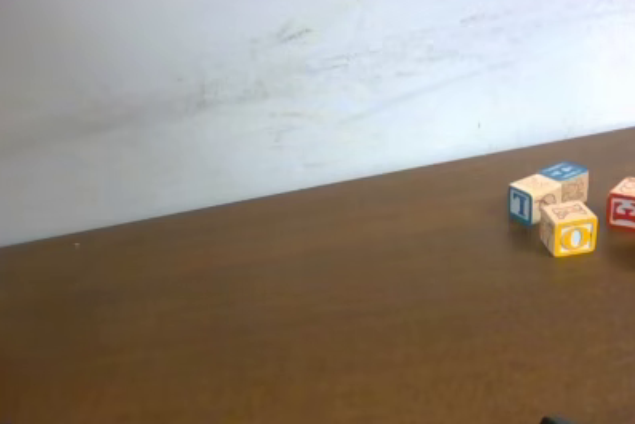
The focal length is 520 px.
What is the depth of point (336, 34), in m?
0.54
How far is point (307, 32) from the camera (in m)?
0.54
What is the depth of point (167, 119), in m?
0.60
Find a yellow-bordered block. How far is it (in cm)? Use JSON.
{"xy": [570, 223], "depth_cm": 38.1}
